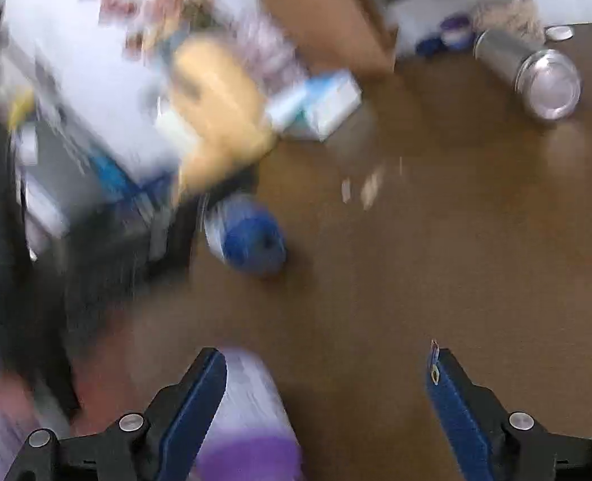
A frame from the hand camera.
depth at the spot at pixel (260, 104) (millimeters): 607
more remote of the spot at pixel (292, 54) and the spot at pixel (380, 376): spot at pixel (292, 54)
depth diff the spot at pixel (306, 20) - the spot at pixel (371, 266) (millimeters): 297
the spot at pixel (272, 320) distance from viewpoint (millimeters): 292
